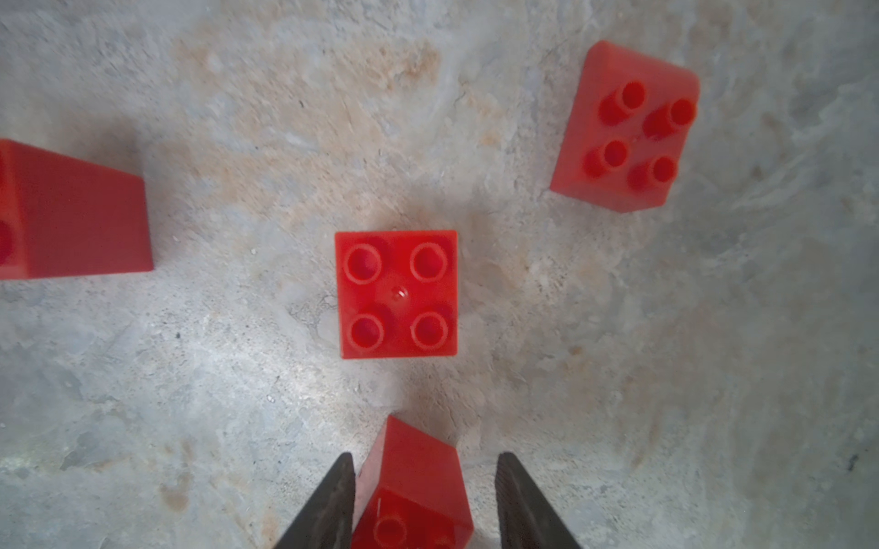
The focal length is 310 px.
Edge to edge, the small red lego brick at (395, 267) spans 3.1 cm.
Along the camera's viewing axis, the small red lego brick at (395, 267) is 7.9 cm out.
